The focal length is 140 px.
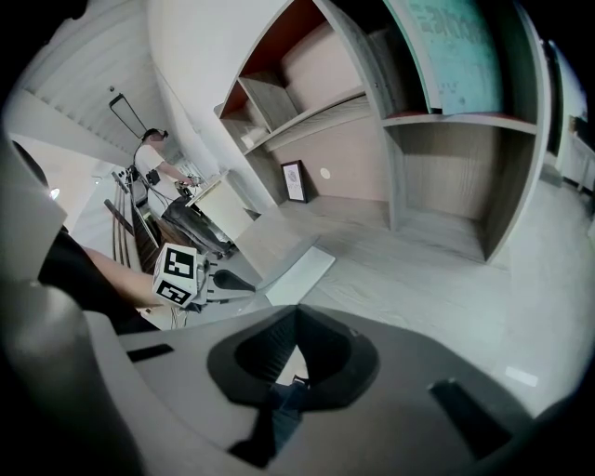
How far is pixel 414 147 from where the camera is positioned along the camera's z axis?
24.8 cm

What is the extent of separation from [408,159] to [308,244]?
0.38 metres

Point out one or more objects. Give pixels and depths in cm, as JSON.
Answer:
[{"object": "lifted cover", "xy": [271, 244], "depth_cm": 57.1}, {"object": "page", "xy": [302, 274], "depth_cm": 38.7}]

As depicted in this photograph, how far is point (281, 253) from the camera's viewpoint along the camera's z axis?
0.51 meters

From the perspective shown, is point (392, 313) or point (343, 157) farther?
point (343, 157)

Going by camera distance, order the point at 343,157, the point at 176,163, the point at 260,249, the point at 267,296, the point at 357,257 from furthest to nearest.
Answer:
the point at 176,163 → the point at 260,249 → the point at 343,157 → the point at 267,296 → the point at 357,257

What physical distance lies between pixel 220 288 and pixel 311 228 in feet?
1.20

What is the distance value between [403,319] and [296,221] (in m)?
0.50

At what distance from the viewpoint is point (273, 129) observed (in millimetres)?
367

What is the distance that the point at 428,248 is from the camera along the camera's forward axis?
264 millimetres

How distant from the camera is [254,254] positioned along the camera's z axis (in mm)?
580

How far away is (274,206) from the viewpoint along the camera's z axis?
0.82 meters

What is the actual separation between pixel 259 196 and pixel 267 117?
1.00 meters

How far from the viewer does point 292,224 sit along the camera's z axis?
60.0 cm

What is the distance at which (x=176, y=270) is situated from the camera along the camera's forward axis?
0.18 meters

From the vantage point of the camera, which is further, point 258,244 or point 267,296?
point 258,244

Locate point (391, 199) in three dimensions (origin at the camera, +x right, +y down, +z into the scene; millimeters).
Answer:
(210, -83, 277)

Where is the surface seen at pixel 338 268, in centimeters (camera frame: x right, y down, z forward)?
(10.6, 8.4, 35.5)
